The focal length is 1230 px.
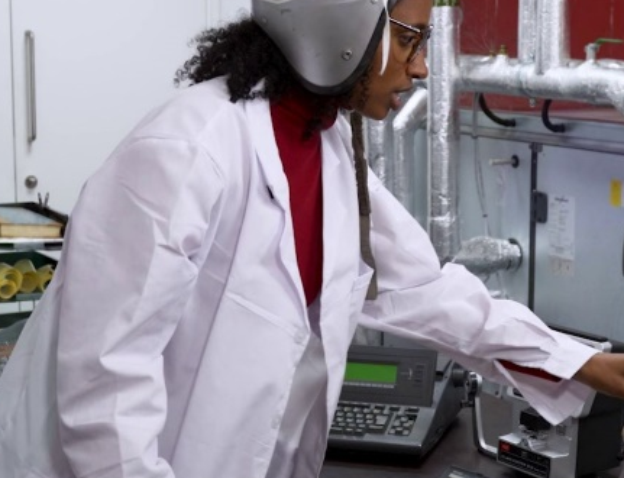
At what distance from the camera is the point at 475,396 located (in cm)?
221

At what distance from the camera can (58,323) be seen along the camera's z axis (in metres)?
1.43

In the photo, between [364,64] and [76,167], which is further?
[76,167]

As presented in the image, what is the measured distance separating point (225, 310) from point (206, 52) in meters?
0.38

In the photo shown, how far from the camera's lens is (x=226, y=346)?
1.42 metres

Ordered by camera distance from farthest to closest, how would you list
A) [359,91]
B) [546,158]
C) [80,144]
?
[80,144] → [546,158] → [359,91]

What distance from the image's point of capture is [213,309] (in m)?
1.45

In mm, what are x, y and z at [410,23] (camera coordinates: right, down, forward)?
(123, -270, 1536)

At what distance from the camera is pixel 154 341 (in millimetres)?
1340

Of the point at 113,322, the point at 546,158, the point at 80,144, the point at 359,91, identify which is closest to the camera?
the point at 113,322

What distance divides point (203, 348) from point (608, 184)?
2.16 m

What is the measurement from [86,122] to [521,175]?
1877 mm

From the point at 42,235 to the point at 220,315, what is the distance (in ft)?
5.79

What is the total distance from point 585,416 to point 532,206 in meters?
1.77

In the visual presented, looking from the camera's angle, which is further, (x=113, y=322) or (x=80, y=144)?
(x=80, y=144)

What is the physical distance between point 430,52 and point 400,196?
0.72 metres

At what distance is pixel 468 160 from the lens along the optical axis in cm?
401

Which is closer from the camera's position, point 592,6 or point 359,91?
point 359,91

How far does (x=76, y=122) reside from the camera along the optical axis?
4.80 m

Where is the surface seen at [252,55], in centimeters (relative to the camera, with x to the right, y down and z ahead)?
(-7, -23, 155)

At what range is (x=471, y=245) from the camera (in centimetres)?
373

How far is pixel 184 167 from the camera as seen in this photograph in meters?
1.36

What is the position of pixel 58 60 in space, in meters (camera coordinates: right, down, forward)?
(-0.97, -0.68, 4.75)
